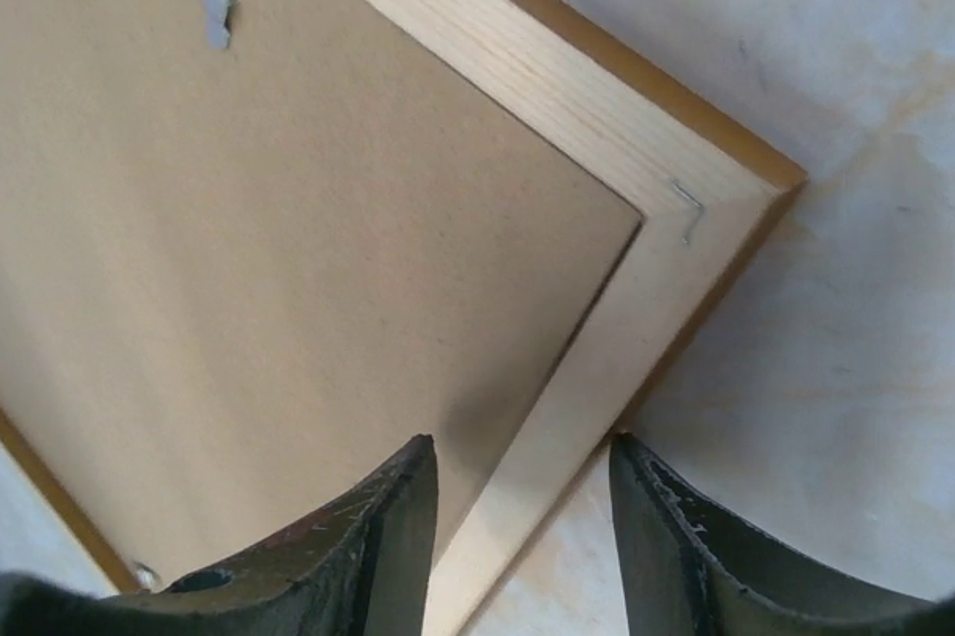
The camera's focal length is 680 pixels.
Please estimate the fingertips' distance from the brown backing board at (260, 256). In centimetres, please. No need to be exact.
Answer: approx 10cm
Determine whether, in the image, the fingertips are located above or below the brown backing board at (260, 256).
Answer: below
